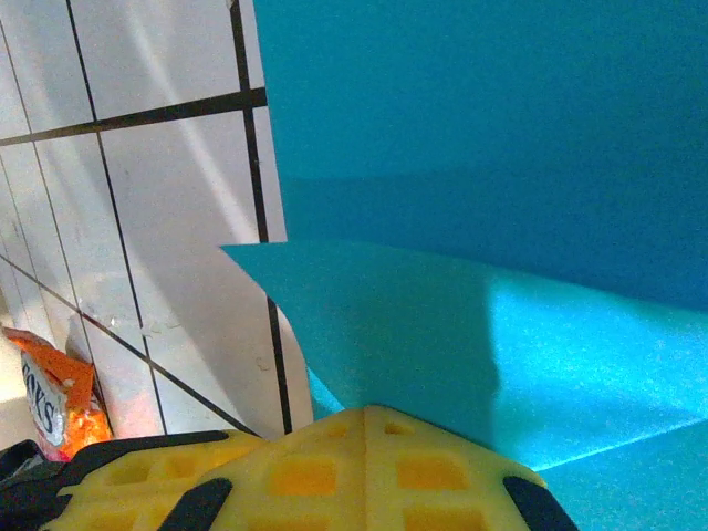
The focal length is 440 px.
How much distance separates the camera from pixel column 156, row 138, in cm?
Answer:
Maybe 13.4 centimeters.
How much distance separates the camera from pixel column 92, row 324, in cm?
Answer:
Maybe 24.8 centimeters.
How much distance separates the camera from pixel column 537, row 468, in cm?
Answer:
Maybe 6.9 centimeters.
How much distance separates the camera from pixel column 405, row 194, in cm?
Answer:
Maybe 7.3 centimeters.
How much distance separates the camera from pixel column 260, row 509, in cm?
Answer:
Maybe 5.8 centimeters.
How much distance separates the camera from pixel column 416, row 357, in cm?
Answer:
Maybe 7.8 centimeters.
